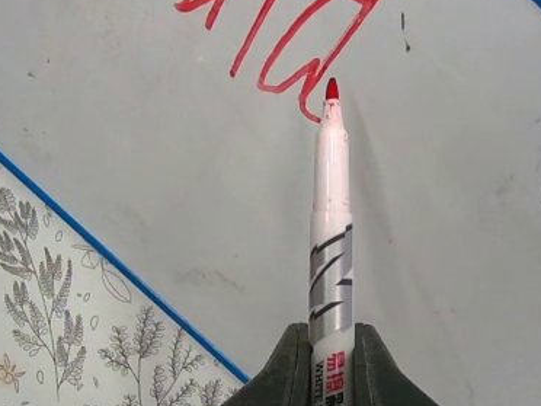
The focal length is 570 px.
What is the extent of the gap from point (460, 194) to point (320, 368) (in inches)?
3.32

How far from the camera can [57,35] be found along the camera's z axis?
228 millimetres

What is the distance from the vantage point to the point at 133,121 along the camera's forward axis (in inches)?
9.01

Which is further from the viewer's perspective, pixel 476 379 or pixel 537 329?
pixel 476 379

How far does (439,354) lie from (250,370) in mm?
100

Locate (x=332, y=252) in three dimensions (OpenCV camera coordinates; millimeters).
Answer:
(14, 11, 125)

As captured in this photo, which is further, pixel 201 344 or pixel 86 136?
pixel 201 344

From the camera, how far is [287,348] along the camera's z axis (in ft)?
0.38

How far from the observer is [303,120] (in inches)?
7.34

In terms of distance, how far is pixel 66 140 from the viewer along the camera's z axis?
0.26m

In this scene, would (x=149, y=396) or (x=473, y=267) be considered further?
(x=149, y=396)

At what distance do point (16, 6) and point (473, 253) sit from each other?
18.9 centimetres

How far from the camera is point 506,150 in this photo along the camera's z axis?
0.15 metres

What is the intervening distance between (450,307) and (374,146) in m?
0.06

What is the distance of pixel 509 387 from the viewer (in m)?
0.19

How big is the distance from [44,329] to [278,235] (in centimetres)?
14.9

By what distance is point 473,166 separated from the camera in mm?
161

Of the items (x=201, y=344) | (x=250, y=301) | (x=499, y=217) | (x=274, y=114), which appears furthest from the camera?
(x=201, y=344)

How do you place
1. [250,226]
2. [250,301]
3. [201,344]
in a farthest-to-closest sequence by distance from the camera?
1. [201,344]
2. [250,301]
3. [250,226]

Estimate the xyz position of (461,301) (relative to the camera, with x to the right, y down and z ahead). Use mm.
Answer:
(64, 33, 183)

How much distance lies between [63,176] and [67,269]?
0.180ft

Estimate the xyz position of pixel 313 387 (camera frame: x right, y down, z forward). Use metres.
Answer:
(0.008, 0.033, 0.099)

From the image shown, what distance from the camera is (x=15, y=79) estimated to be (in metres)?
0.25
